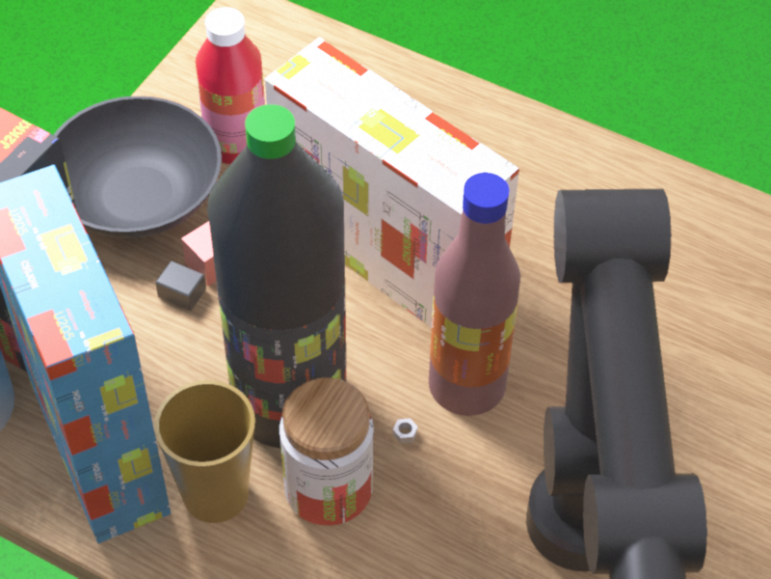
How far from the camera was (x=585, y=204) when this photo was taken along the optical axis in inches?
38.11

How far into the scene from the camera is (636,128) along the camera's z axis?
247.6cm

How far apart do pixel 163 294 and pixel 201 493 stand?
8.40 inches

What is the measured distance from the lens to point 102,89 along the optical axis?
2.512 meters

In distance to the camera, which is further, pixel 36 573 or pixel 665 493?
pixel 36 573

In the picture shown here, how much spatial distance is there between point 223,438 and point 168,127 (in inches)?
12.62

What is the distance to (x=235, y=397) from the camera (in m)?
1.093

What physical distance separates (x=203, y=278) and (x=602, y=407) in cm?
40.9

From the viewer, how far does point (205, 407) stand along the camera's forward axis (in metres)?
1.113

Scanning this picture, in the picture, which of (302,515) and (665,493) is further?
(302,515)

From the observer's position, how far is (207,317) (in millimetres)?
1249

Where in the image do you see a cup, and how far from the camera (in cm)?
(206, 436), 113.7 cm

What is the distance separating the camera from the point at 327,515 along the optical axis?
1.123m

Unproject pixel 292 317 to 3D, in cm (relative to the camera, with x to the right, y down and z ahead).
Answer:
(-6.1, 1.8, 104.4)

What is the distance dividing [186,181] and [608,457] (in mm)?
514

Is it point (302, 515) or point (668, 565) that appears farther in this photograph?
point (302, 515)

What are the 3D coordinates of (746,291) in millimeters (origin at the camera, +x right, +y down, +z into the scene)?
(290, 2, 1270)

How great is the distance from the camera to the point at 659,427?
95.0cm

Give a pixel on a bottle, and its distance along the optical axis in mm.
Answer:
(279, 268), 999 mm
